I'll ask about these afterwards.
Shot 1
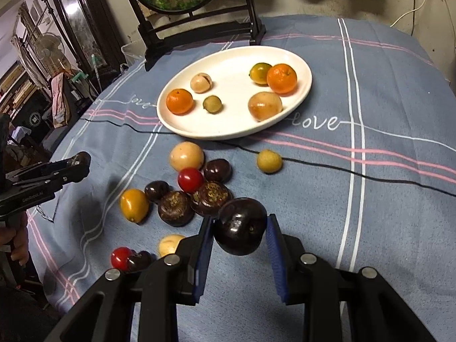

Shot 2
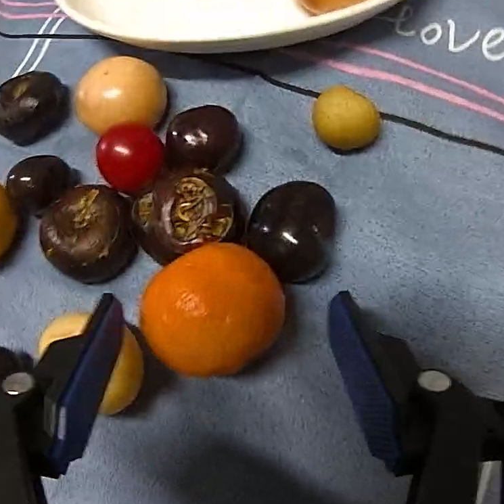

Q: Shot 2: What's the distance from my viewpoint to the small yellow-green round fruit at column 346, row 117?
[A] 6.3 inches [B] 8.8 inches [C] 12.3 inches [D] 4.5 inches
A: [A]
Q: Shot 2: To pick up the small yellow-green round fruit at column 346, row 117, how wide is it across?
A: 1.2 inches
